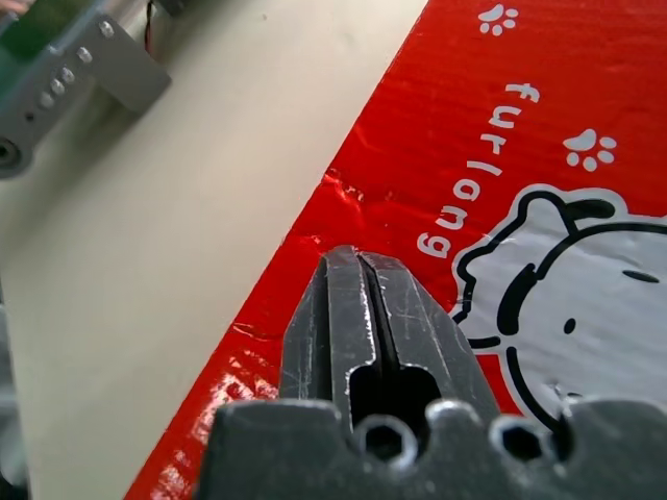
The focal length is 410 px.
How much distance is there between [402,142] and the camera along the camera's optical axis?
0.409 feet

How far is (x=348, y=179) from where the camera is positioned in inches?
5.02

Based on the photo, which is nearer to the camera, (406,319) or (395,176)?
(406,319)

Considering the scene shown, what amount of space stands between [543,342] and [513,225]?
0.100ft

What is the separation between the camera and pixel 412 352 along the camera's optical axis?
0.06 meters

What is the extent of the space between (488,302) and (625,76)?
71mm

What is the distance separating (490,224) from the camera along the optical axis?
111mm

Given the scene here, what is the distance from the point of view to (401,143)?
0.409 feet

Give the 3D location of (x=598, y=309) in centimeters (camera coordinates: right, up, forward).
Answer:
(6.4, -1.4, 9.7)

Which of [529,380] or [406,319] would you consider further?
[529,380]

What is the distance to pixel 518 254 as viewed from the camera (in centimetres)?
10.7

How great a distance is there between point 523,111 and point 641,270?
51mm

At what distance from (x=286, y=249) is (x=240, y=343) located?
31mm

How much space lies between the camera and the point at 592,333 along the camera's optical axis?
3.77 inches

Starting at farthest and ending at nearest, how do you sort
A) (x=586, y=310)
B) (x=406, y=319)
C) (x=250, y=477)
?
(x=586, y=310)
(x=406, y=319)
(x=250, y=477)

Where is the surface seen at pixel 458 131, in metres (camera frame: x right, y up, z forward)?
(0.037, 0.034, 0.119)

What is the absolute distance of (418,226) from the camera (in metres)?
0.12

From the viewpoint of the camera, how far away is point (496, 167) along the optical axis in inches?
4.44

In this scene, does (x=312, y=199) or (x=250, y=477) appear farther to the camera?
(x=312, y=199)

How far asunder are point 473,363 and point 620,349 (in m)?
0.05

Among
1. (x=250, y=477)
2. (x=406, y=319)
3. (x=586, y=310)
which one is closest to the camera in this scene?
(x=250, y=477)

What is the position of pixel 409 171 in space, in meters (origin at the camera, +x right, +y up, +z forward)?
(0.023, 0.023, 0.120)

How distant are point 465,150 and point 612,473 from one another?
8.8cm
